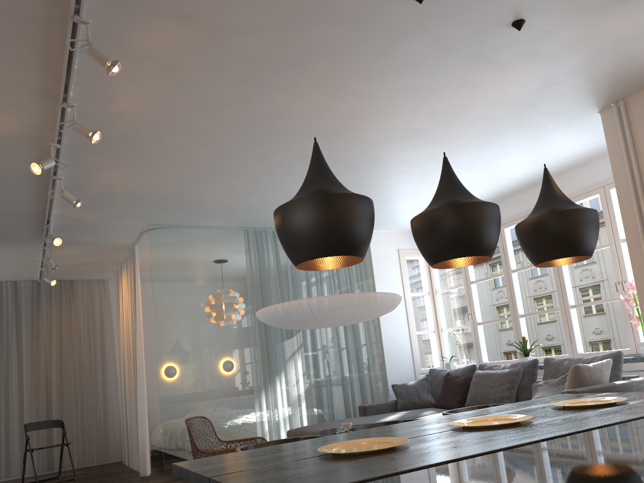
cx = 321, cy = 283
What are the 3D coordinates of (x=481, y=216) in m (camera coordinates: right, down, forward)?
(0.69, -0.29, 2.41)

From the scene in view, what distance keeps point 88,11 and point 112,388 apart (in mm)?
6684

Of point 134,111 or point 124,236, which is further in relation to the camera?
point 124,236

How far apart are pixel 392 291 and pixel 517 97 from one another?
147 inches

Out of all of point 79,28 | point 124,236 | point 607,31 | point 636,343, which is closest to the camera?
point 79,28

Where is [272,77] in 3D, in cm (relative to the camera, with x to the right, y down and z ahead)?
(-30, -126, 339)

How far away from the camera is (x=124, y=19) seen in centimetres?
272

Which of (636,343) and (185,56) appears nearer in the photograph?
(185,56)

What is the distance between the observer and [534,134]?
4.77 metres

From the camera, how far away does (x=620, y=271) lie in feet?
17.5

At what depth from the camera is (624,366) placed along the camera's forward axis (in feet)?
16.4

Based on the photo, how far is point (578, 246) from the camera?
2.75m

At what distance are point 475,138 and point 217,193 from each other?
2410 millimetres

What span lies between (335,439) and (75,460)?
22.0ft

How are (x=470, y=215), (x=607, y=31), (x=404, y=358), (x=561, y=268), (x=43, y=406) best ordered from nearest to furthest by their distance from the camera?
1. (x=470, y=215)
2. (x=607, y=31)
3. (x=561, y=268)
4. (x=404, y=358)
5. (x=43, y=406)

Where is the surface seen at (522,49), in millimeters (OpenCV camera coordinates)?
(1225, -1431, 3402)

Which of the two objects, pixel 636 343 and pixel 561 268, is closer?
pixel 636 343

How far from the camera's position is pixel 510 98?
13.3 feet

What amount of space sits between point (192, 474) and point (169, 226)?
4496 mm

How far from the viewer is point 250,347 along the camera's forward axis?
636cm

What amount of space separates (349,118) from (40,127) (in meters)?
2.12

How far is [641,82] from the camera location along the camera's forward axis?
159 inches

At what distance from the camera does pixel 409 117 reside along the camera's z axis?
4165mm
